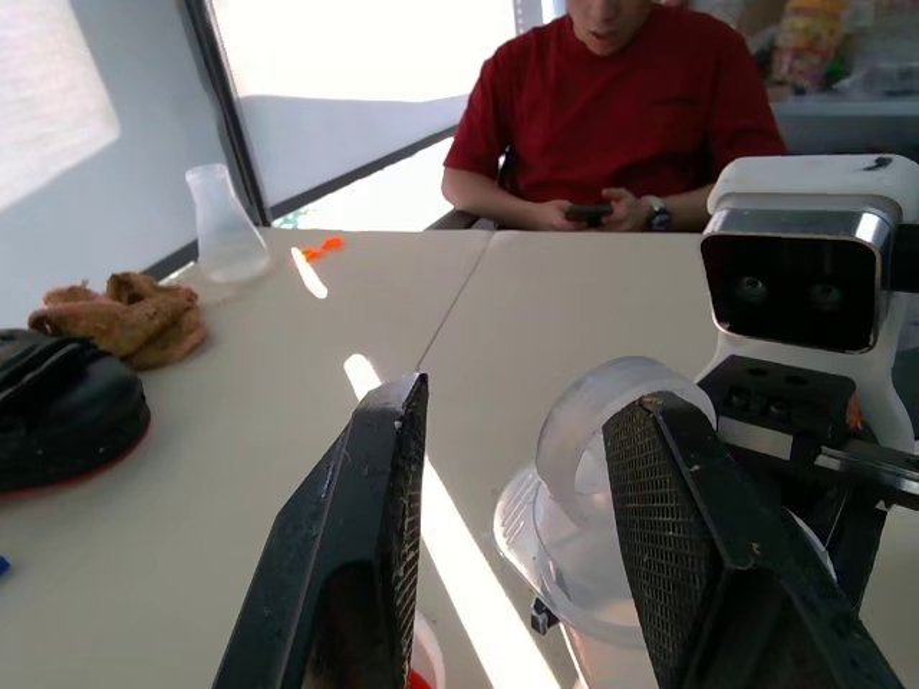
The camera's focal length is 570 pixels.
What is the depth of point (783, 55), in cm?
140.7
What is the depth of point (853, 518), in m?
0.140
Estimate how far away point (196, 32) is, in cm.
95.4
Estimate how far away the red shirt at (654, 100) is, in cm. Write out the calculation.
Real size ≈ 54.4 cm
Edges: (458, 126), (763, 87)
Size in pixels = √((763 - 458)² + (126 - 87)²) = 307 px
Distance = focal length · real size / size in pixels = 570 · 54.4 / 307 = 101.0 cm
